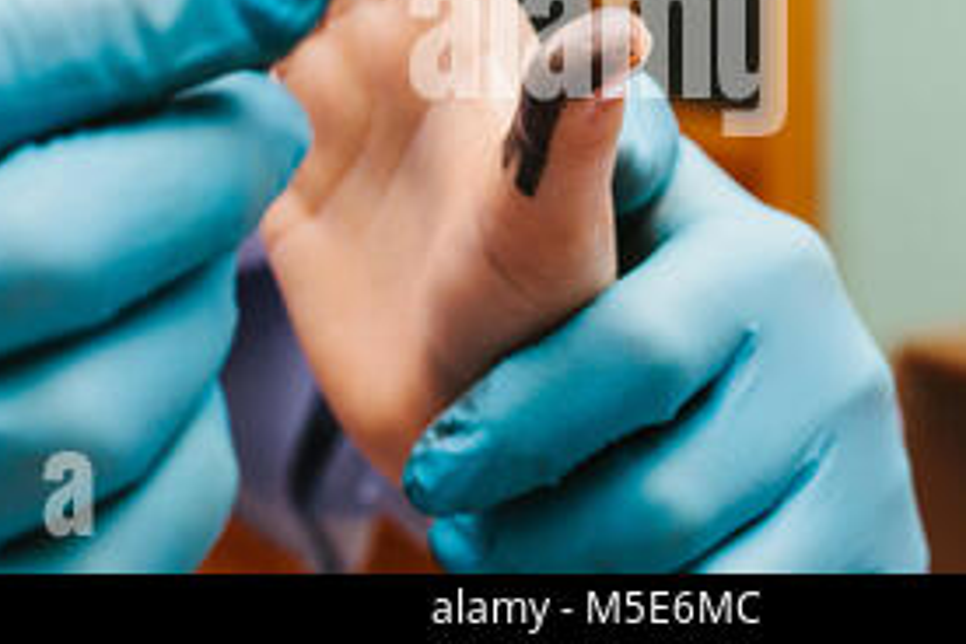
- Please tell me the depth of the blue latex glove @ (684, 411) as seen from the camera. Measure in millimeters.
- Depth: 541 mm.
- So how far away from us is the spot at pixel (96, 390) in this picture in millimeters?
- 469 mm, roughly.
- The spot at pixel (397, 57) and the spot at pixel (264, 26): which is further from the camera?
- Farther: the spot at pixel (397, 57)
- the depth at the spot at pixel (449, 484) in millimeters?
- Around 511 mm.
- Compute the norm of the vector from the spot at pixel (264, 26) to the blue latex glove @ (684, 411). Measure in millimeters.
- About 146 mm apart.
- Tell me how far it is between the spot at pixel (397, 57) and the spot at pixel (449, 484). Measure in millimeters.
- About 109 mm.
